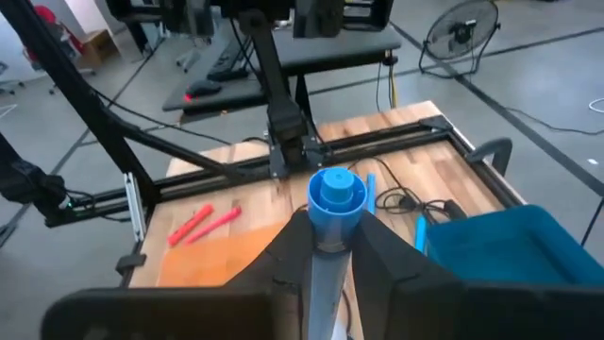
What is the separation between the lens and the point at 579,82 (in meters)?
2.240

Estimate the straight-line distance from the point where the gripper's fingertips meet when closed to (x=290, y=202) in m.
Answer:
0.563

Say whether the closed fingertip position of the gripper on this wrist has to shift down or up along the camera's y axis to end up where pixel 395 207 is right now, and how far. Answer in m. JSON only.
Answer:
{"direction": "down", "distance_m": 0.049}

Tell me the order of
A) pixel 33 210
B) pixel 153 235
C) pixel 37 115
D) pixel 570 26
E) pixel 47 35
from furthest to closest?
1. pixel 37 115
2. pixel 570 26
3. pixel 33 210
4. pixel 153 235
5. pixel 47 35

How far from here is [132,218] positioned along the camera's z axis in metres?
0.679

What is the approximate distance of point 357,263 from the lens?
0.090 metres

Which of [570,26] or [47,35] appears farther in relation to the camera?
[570,26]

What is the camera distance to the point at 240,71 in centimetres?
107.1

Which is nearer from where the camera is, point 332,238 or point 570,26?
point 332,238

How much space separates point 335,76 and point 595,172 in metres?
2.107

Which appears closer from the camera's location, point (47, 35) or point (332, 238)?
point (332, 238)

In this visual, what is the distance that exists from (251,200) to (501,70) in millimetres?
2814

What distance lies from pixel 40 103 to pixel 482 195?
5366 millimetres

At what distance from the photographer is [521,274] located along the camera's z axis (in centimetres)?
46.2

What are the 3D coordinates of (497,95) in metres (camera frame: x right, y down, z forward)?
(1.533, -0.593, 2.330)

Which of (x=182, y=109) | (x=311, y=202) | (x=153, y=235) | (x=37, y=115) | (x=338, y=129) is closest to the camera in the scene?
(x=311, y=202)

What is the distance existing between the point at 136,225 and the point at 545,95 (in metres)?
2.739

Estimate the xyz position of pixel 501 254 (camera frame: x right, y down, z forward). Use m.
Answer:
(0.330, 0.132, 0.491)

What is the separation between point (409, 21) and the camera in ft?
12.760

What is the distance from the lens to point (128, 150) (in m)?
0.654

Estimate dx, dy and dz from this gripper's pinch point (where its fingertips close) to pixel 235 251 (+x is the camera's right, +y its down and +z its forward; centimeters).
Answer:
(-13.4, 13.5, 48.7)

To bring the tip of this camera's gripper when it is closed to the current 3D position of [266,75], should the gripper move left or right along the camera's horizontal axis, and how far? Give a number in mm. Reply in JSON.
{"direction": "left", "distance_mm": 73}

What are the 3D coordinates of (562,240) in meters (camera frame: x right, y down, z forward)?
(0.383, 0.098, 0.439)

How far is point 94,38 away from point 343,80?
4360 mm

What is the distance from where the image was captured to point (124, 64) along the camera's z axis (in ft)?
16.070

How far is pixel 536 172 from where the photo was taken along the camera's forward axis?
1709mm

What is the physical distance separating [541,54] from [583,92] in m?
0.695
